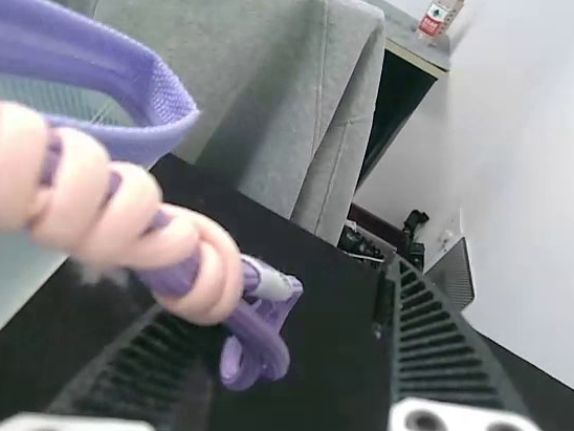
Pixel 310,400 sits 0.32 m from the camera.
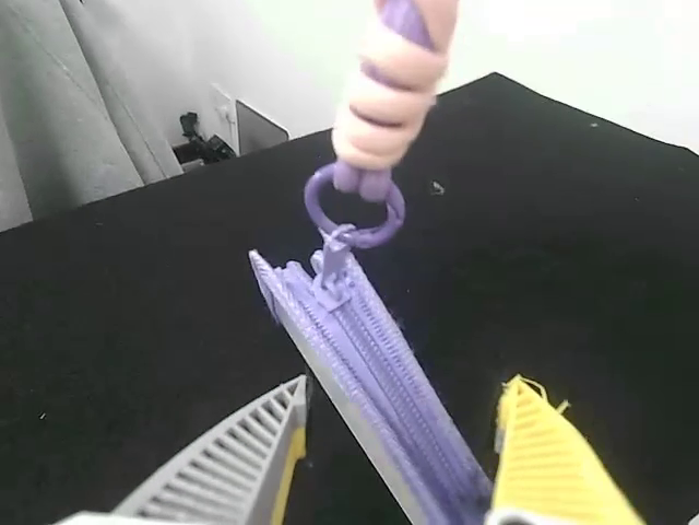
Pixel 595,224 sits 0.44 m from the camera.
